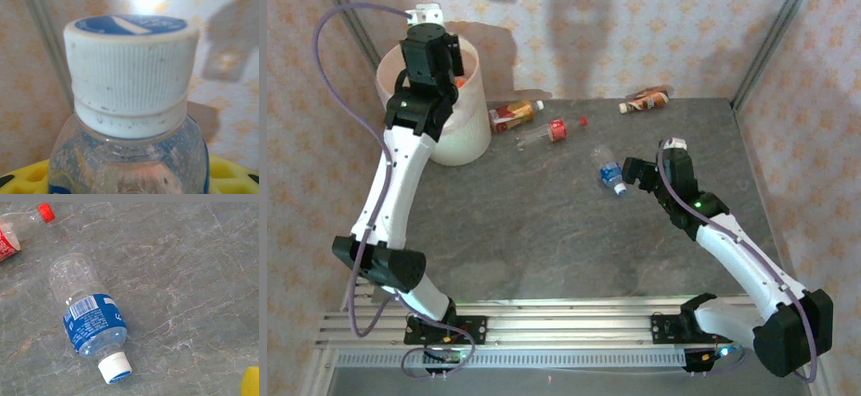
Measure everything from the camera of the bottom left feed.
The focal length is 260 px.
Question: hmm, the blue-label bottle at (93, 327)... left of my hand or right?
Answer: Left.

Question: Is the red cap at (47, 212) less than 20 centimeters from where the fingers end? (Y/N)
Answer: N.

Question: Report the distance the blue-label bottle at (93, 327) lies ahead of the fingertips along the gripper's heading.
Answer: Roughly 15.0 centimeters.

